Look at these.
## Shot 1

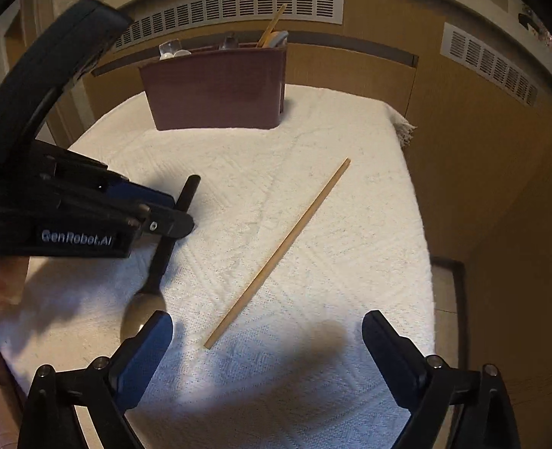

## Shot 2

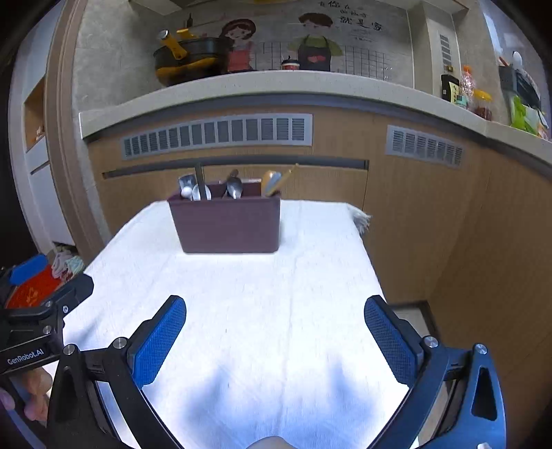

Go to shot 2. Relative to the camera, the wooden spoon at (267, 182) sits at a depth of 0.359 m.
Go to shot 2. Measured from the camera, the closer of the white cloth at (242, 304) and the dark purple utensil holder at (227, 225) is the white cloth.
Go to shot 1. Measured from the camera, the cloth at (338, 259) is 0.151 m away.
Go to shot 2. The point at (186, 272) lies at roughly 0.325 m from the camera.
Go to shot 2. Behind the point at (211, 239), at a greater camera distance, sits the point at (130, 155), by 0.184 m.
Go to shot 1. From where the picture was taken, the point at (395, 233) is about 0.168 m away.
